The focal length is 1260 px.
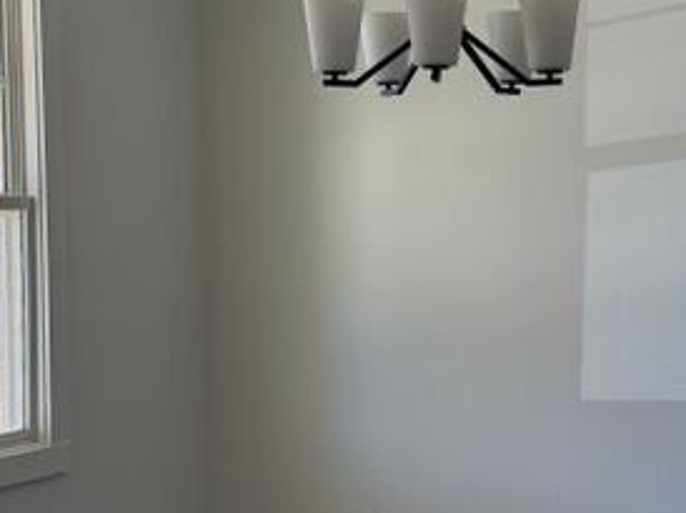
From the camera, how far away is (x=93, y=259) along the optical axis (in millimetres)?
3988

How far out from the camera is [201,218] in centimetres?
447

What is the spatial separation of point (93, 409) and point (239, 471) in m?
0.68

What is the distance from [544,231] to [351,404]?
2.95 ft

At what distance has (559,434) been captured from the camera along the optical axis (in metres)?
3.87

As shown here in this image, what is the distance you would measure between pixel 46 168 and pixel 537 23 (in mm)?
1991

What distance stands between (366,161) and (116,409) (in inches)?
44.8

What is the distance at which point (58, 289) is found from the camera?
3.83m

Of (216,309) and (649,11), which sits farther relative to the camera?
(216,309)

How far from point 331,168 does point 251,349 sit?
70 centimetres

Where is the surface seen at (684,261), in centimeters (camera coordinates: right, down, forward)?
(101, 1, 367)

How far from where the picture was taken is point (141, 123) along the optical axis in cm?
419

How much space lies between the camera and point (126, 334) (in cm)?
412

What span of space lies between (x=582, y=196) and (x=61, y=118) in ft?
5.20

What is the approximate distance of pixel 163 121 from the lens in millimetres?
4293

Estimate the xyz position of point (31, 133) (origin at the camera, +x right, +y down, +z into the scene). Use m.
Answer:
(-0.91, -0.36, 3.77)

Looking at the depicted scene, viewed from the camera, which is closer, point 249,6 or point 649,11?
point 649,11

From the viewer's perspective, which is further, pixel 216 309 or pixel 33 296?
pixel 216 309

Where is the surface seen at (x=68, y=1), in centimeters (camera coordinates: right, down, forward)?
(-82, -77, 388)

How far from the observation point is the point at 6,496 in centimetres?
366

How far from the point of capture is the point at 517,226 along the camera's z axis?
3924 millimetres
